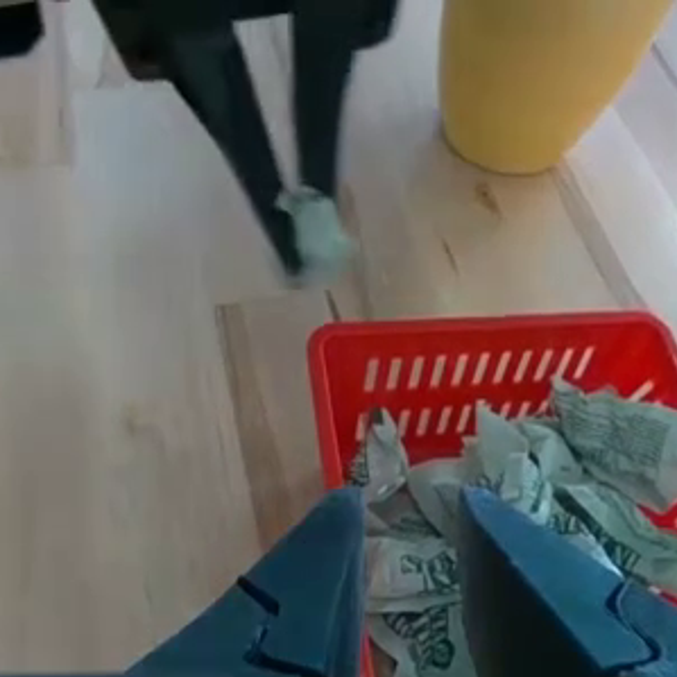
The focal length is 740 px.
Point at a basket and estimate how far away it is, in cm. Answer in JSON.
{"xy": [417, 370], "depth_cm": 22.6}
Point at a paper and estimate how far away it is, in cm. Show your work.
Position in the image: (639, 442)
Endpoints: (611, 485), (636, 403)
Span in pixels = sqrt((636 - 611)**2 + (485 - 403)**2) = 86 px
True span ~ 2.5 cm
Distance = focal length * true span / span in pixels = 740 * 2.5 / 86 = 21.5 cm
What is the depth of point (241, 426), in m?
0.253
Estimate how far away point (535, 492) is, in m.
0.194
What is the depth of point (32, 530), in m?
0.225
